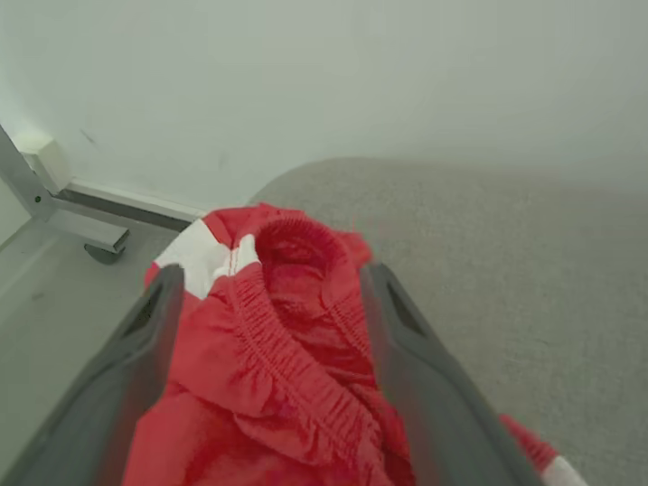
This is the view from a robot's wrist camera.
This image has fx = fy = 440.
[INFO] Euclidean distance the point at (68, 165) to the point at (221, 426) (centimetres): 71.6
[INFO] depth reading for the point at (251, 18) (centimetres): 43.9
[INFO] range to the point at (68, 165) (centimetres): 71.4
